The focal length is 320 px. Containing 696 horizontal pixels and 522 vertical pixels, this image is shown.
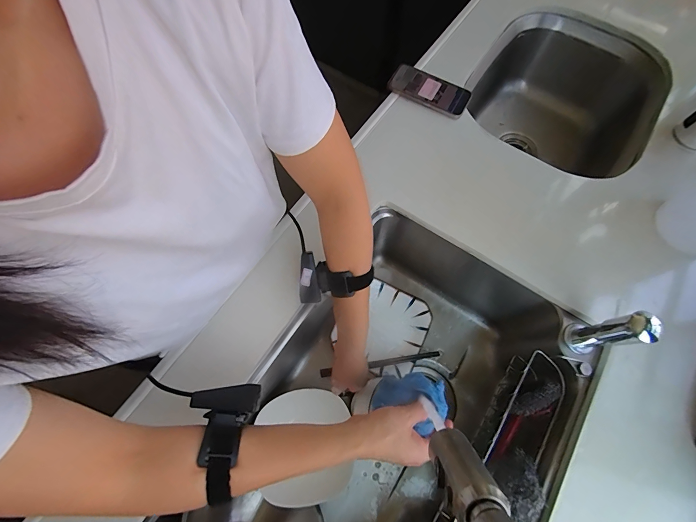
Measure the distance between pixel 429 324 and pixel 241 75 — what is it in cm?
58.5

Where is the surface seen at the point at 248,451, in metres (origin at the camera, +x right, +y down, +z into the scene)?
(-0.098, 0.189, 0.316)

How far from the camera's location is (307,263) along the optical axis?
0.44 meters

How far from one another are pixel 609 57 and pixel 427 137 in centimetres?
54.2

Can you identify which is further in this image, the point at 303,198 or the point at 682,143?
the point at 682,143

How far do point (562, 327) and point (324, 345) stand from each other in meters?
0.43

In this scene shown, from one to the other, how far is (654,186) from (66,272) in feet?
2.78

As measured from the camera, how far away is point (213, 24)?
0.597 feet

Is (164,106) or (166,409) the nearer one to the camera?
(164,106)

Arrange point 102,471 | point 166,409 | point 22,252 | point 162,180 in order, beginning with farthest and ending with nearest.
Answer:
point 166,409, point 102,471, point 162,180, point 22,252

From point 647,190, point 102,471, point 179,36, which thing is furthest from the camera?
point 647,190

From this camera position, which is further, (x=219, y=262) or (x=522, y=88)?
(x=522, y=88)

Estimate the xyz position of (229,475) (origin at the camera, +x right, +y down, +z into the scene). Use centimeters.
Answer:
(-11.2, 20.2, 30.1)

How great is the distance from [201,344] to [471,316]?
541mm

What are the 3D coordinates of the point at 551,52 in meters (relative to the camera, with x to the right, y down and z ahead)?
(0.539, -0.552, 0.843)

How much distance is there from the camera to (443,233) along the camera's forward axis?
1.794 ft

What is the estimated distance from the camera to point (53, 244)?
16.4 centimetres

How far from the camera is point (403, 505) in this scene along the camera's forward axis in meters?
0.61

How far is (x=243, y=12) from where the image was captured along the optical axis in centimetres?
18.7

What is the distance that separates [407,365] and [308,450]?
1.194ft

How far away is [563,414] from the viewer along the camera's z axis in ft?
1.56

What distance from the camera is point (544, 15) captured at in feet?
2.50

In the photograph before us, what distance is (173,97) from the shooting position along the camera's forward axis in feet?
0.61
